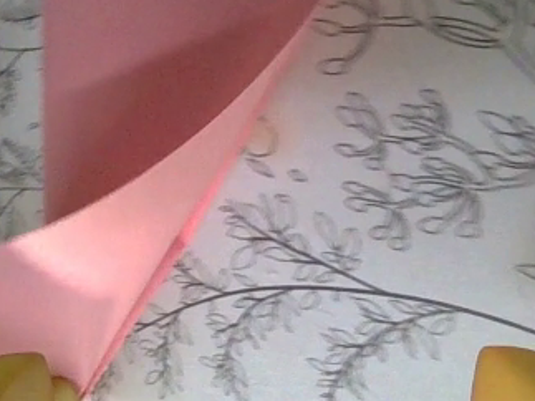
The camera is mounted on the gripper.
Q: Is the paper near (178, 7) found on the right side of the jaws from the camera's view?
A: No
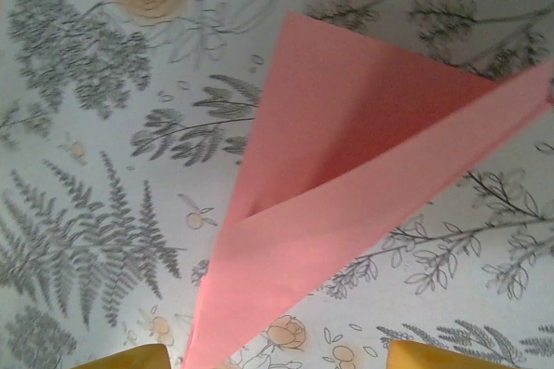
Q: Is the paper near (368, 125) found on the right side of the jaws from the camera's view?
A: Yes
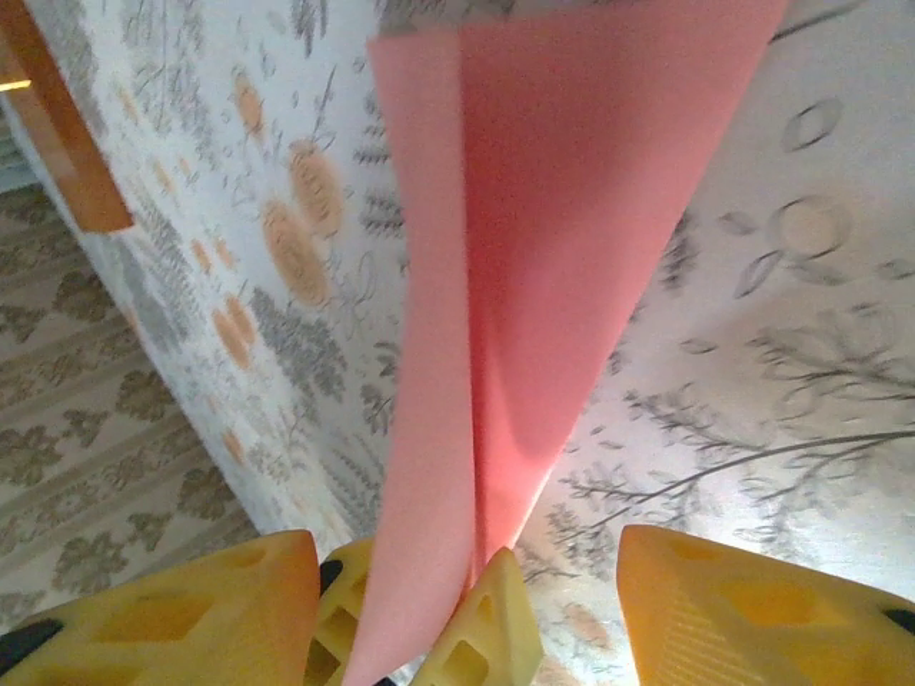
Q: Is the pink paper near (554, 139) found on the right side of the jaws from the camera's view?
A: Yes
